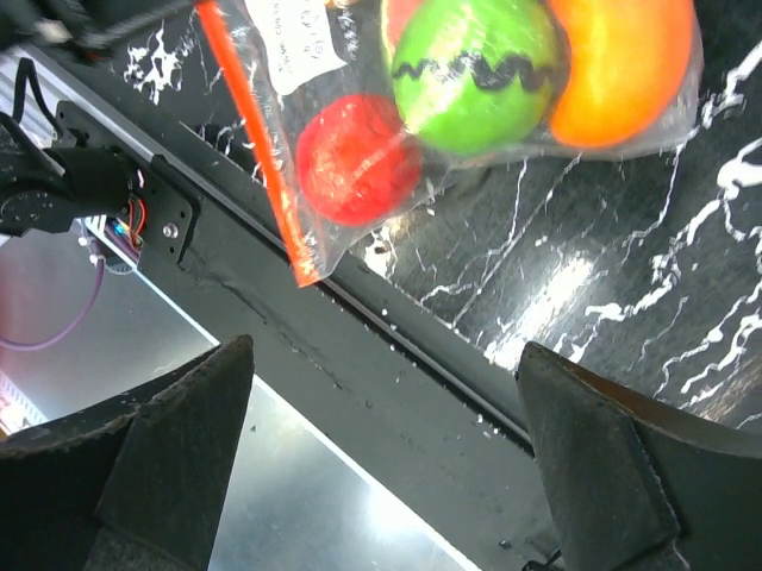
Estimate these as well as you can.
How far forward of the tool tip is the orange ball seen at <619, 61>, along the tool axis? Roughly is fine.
12 cm.
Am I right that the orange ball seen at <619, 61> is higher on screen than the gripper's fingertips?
Yes.
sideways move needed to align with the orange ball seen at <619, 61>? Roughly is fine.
Right by 10 cm.
